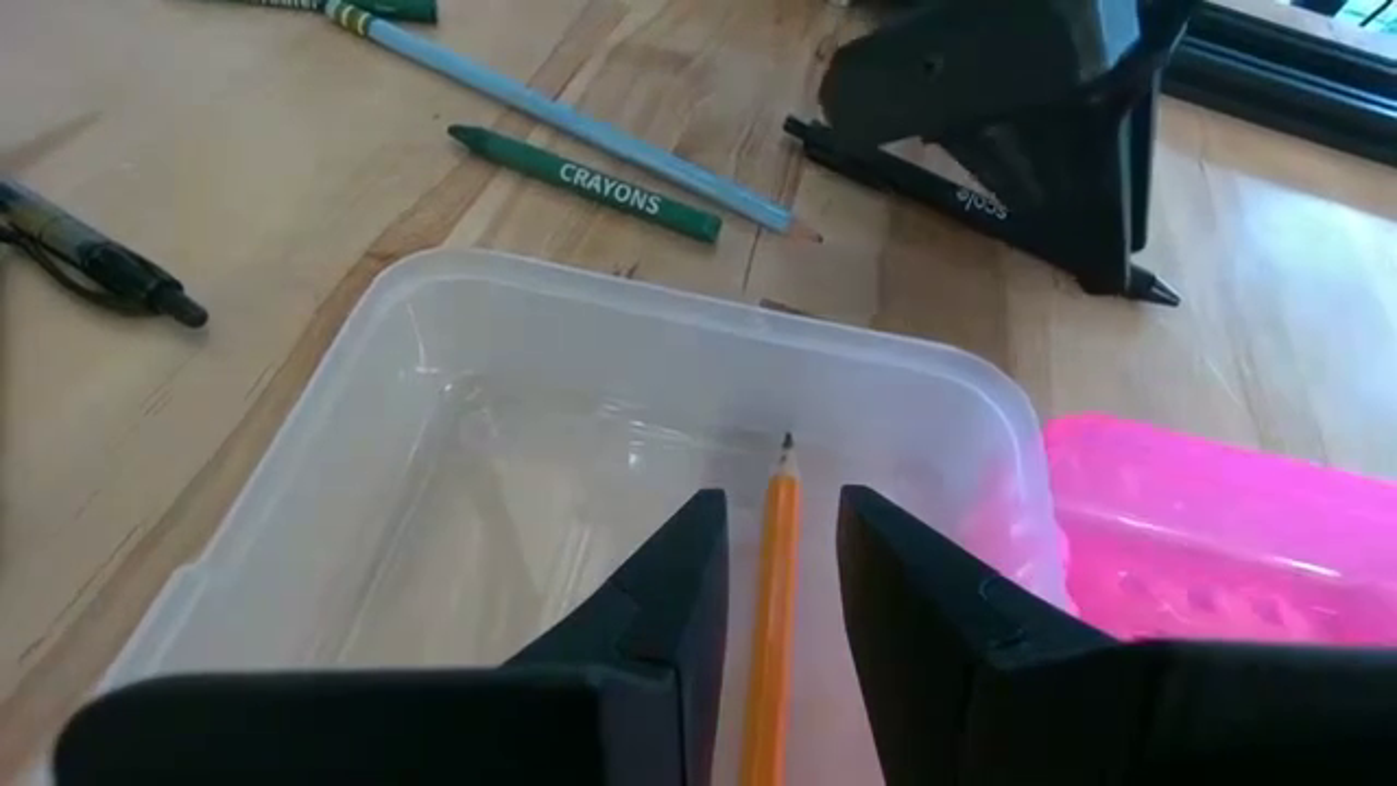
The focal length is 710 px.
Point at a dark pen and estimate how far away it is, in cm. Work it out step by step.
Location: (99, 258)
Edge pixels: (79, 293), (110, 241)
Apparent span = sqrt((110 - 79)**2 + (293 - 241)**2) = 61 px
Physical span ~ 1.4 cm
Depth = focal length * physical span / apparent span = 710 * 1.4 / 61 = 16.3 cm
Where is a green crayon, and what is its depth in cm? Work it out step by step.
Location: (583, 180)
Edge pixels: (448, 128), (719, 232)
Apparent span = sqrt((719 - 448)**2 + (232 - 128)**2) = 290 px
Physical span ~ 8.7 cm
Depth = focal length * physical span / apparent span = 710 * 8.7 / 290 = 21.3 cm
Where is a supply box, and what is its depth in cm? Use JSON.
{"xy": [437, 328], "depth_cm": 15.1}
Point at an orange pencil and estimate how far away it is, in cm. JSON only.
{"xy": [769, 590], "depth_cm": 14.4}
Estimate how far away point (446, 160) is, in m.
0.210
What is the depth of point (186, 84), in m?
0.208
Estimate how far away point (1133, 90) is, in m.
0.177
